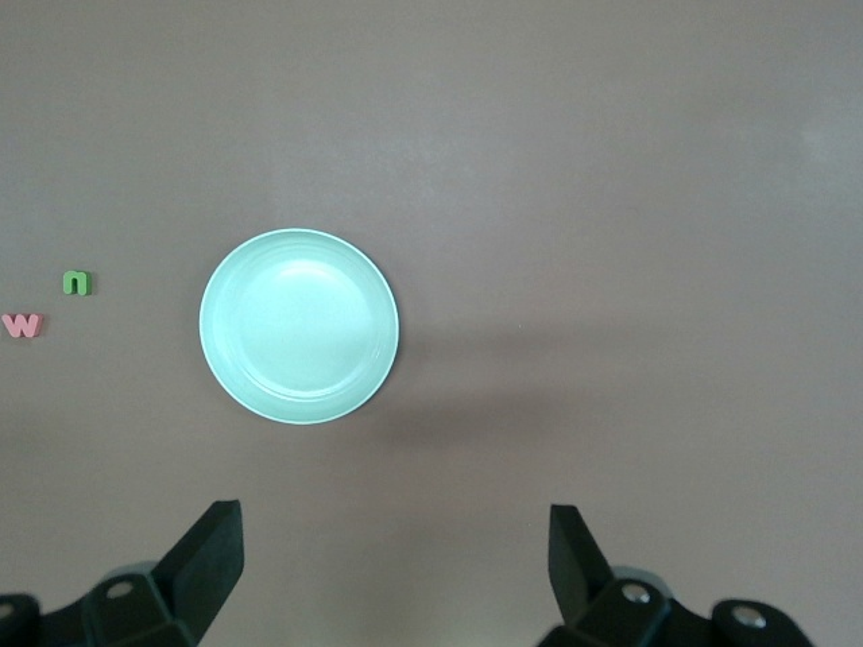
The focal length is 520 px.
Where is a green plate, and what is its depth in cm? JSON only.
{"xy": [300, 328], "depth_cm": 54.4}
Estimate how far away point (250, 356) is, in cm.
54.5
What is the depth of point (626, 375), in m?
0.560
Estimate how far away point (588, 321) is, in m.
0.551
